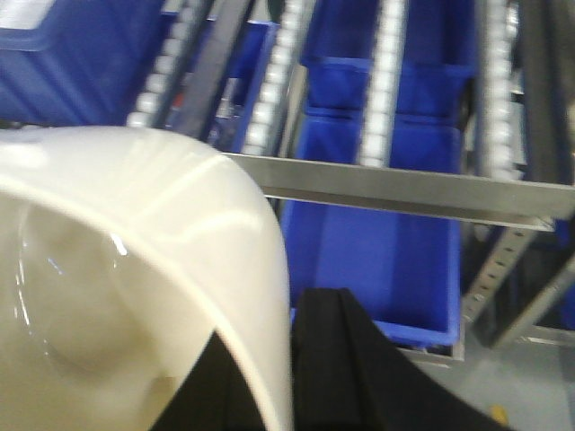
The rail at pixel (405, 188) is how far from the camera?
0.538 meters
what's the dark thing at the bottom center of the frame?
a black gripper finger, by the look of it
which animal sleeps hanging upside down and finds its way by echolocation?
That's a bat, many species of which use echolocation.
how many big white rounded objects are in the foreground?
just one
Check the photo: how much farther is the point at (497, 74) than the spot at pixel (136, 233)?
0.515 meters
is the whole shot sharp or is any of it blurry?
It's a bit soft overall, with the close-up white object on the left looking blurry.
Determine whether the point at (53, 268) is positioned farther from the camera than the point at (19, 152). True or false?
True
